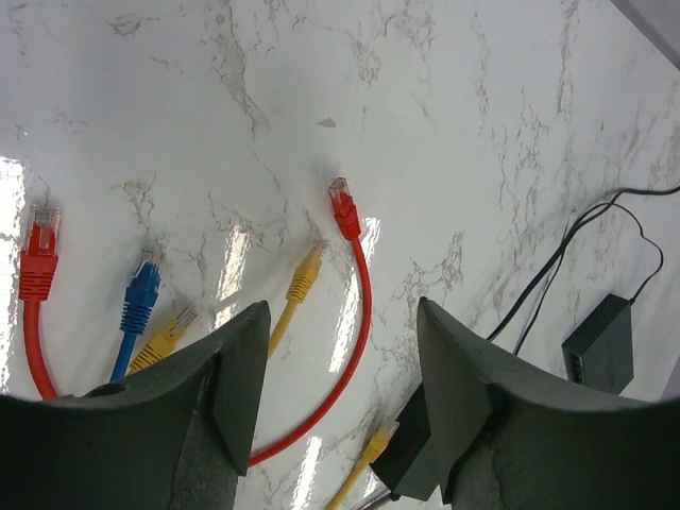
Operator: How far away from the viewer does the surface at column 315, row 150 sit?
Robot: 24.9 cm
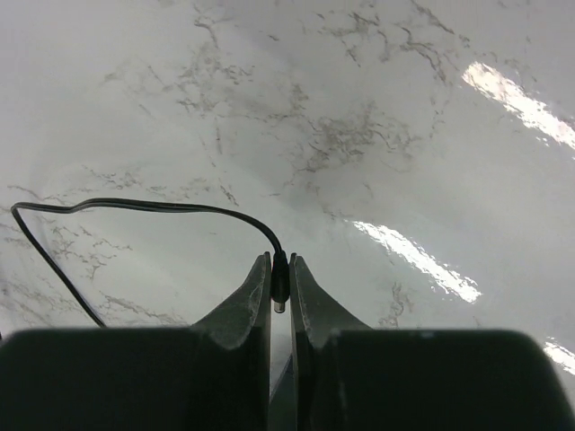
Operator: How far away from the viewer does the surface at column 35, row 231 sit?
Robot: 24.4 cm
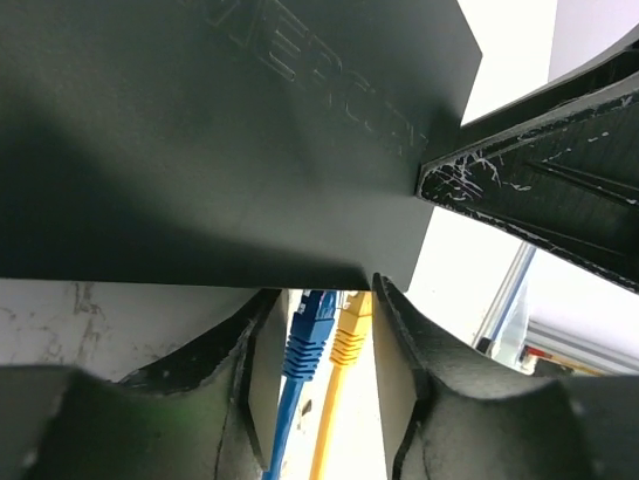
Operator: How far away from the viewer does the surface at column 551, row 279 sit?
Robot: 67.1 cm
